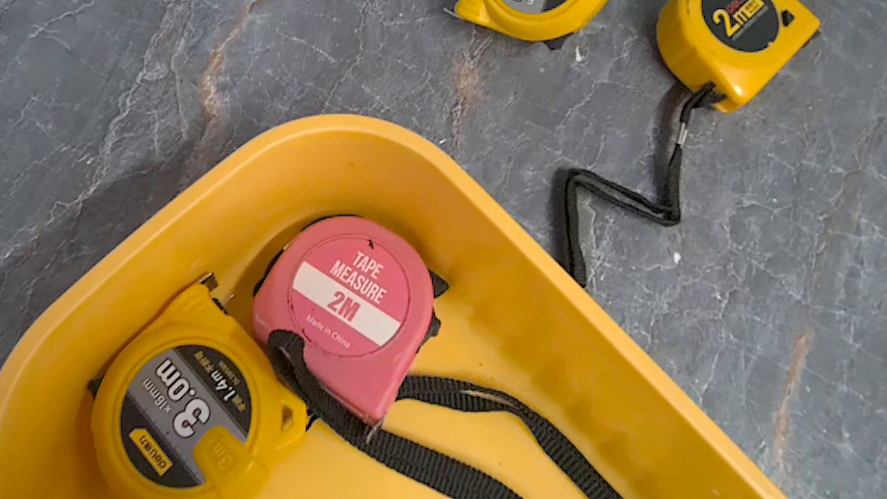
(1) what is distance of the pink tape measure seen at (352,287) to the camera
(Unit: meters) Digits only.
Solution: 0.23
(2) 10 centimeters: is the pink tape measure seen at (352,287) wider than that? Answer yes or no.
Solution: no
